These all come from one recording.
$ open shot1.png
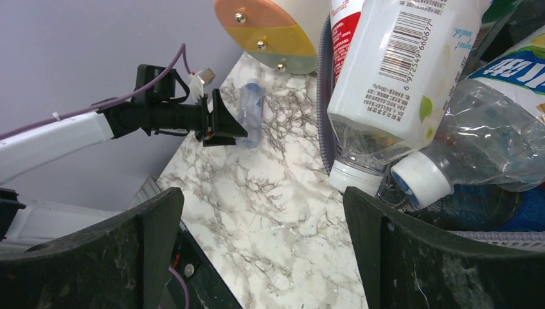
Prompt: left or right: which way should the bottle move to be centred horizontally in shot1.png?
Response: left

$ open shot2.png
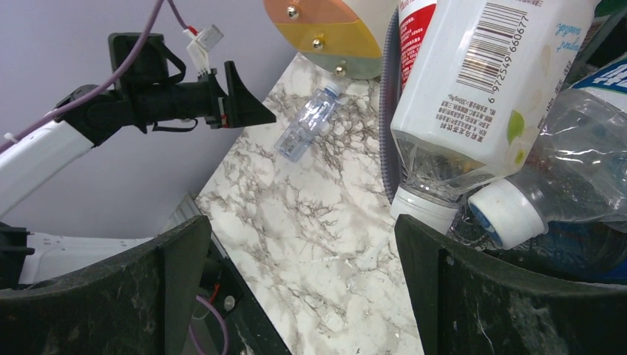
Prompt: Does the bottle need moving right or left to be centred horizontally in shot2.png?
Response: left

